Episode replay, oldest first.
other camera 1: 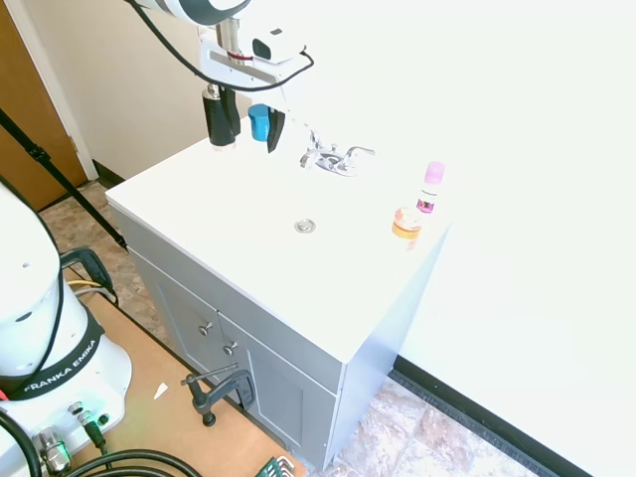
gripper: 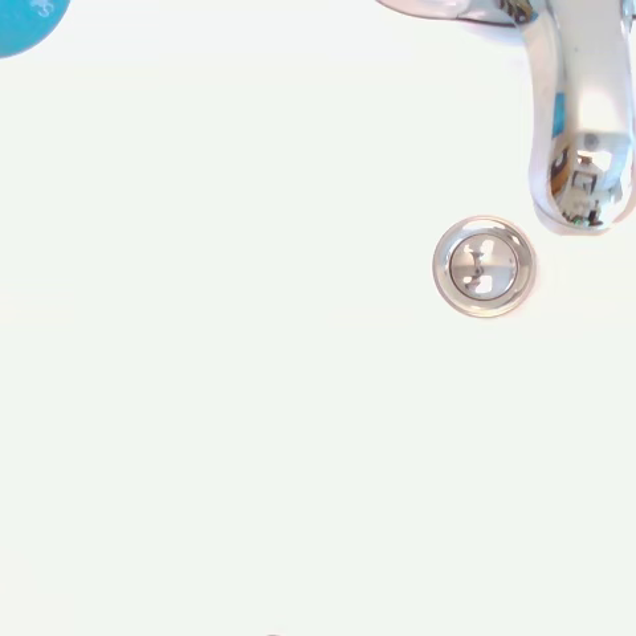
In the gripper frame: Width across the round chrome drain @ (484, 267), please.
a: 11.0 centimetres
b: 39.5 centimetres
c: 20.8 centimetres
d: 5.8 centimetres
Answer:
d
